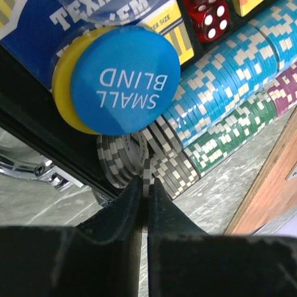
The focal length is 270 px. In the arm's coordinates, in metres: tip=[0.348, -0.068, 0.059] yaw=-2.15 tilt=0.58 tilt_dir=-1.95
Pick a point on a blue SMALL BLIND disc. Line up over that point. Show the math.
Blue SMALL BLIND disc: pixel (123, 81)
Where the gripper would land: (140, 171)
Error right in the image ~ -0.005 m
Error up in the image ~ 0.061 m
Image right, in the arm's axes = (cos(yaw), sin(yaw)) = (cos(-2.15), sin(-2.15)) = (-0.547, -0.837)
Image up, in the arm's axes = (-sin(yaw), cos(yaw)) = (0.837, -0.547)
Move = error right * image right + error up * image up = -0.005 * (-0.547, -0.837) + 0.061 * (0.837, -0.547) = (0.054, -0.029) m
New position = tip + move = (0.348, -0.068) + (0.054, -0.029) = (0.402, -0.097) m
Distance to move = sqrt(0.054**2 + (-0.029)**2) = 0.061 m
Lined up before the move (within 0.02 m)? 0.061 >= 0.02, so no
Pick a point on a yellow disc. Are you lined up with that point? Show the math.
Yellow disc: pixel (64, 87)
Where the gripper would land: (140, 171)
Error right in the image ~ -0.027 m
Error up in the image ~ 0.062 m
Image right, in the arm's axes = (cos(yaw), sin(yaw)) = (cos(-2.15), sin(-2.15)) = (-0.547, -0.837)
Image up, in the arm's axes = (-sin(yaw), cos(yaw)) = (0.837, -0.547)
Move = error right * image right + error up * image up = -0.027 * (-0.547, -0.837) + 0.062 * (0.837, -0.547) = (0.067, -0.011) m
New position = tip + move = (0.348, -0.068) + (0.067, -0.011) = (0.415, -0.079) m
Distance to move = sqrt(0.067**2 + (-0.011)**2) = 0.068 m
Lined up (within 0.02 m)? 0.068 >= 0.02, so no
